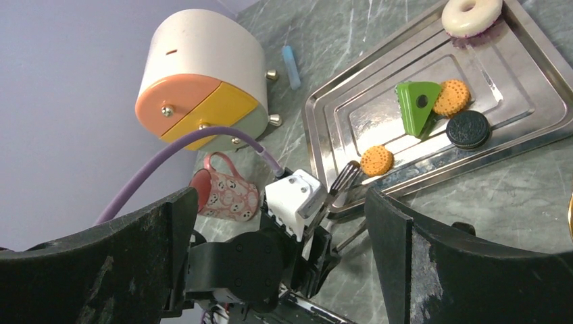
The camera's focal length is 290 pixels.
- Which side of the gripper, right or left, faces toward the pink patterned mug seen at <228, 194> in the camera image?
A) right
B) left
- B
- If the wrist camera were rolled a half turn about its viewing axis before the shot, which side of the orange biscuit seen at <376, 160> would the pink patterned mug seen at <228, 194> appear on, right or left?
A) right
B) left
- A
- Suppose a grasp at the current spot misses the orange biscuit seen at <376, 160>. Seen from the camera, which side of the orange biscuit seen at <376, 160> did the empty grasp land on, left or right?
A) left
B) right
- A
